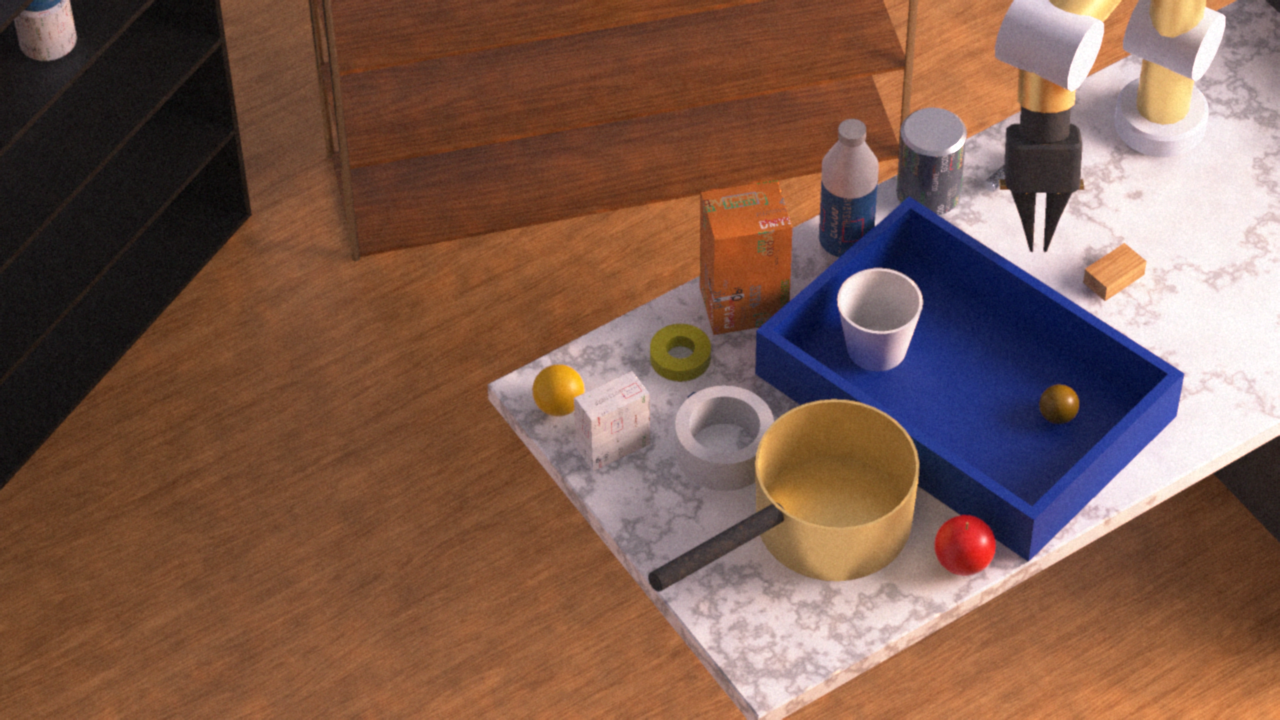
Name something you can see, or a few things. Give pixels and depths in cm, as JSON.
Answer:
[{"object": "can", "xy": [931, 159], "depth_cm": 383.1}]

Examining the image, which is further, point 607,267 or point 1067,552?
point 607,267

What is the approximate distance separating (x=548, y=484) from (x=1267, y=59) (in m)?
1.236

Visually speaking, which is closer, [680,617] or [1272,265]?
[680,617]

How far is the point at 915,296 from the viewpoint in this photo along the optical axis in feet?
12.261

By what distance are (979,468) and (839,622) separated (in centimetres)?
25.2

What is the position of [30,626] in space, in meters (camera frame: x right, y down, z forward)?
(-0.820, 0.359, 4.623)

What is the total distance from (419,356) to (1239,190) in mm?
1413

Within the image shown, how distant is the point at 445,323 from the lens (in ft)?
16.234

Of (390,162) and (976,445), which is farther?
(390,162)

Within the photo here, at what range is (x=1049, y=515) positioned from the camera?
3578 mm

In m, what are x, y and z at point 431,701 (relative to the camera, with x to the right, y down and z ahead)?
(-0.276, 0.451, 4.542)

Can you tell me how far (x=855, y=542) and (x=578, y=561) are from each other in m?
1.185

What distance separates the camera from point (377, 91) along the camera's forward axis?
496.3cm

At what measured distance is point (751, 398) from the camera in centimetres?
368.7

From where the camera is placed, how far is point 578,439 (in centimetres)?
368.5

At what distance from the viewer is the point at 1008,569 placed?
3.602 metres

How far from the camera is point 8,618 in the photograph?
463.2 centimetres
